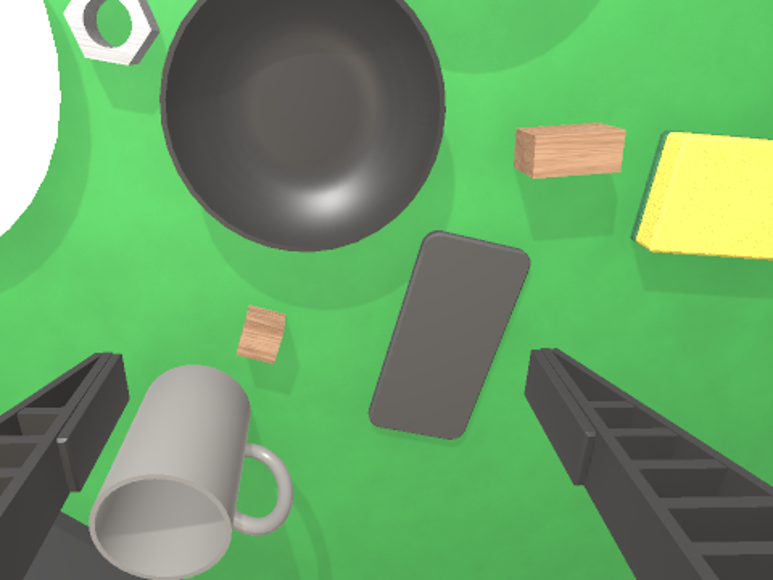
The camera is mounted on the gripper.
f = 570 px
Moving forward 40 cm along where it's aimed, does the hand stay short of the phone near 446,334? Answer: No
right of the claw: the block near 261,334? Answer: No
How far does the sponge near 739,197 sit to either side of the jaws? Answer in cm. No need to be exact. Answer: Right 25 cm
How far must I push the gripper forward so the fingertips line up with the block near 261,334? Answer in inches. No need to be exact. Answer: About 9 in
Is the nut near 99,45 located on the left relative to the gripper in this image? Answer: Yes
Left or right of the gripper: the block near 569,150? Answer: Right
